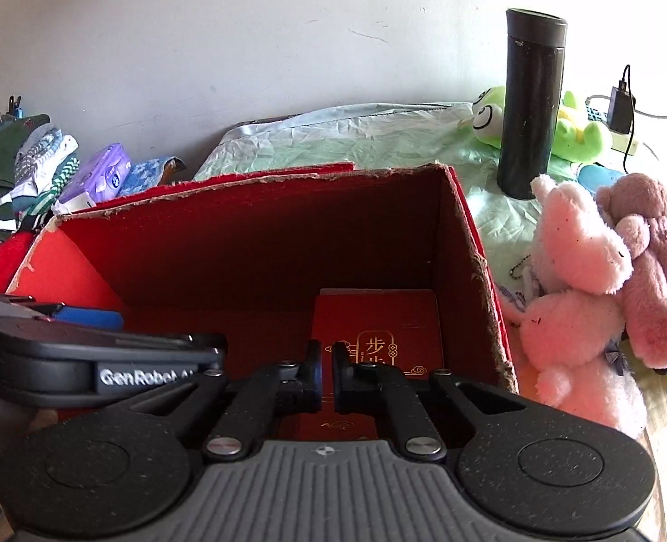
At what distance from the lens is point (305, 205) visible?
19.9 centimetres

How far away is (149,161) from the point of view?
22.35 inches

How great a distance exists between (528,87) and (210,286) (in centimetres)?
35.2

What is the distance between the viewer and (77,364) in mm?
73

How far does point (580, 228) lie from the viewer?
6.13 inches

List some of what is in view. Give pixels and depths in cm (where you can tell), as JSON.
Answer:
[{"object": "purple tissue pack", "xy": [99, 174], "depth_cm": 46.0}, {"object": "plain grey wall", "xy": [236, 37], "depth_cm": 46.5}, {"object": "mauve plush toy", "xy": [654, 278]}, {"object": "pink plush toy", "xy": [576, 296], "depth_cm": 17.7}, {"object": "blue patterned cloth", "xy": [149, 174], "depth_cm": 53.1}, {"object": "red packet", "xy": [379, 328], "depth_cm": 21.6}]

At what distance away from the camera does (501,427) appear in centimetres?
5.9

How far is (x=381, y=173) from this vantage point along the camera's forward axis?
0.182 meters

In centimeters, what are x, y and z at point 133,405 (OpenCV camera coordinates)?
(-4.6, 3.2, 6.5)

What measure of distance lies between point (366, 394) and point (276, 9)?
57.5 cm

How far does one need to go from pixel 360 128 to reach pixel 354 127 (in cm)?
1.1

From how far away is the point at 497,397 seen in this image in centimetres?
7.3

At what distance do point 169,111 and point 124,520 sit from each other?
0.717m

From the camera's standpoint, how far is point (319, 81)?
526mm

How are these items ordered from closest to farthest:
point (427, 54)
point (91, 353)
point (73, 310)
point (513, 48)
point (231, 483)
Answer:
point (231, 483) → point (91, 353) → point (73, 310) → point (513, 48) → point (427, 54)

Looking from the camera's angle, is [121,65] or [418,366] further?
[121,65]

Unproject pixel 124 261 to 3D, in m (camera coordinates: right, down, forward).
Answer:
(-0.176, -0.007, 0.248)

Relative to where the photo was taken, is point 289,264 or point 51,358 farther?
point 289,264
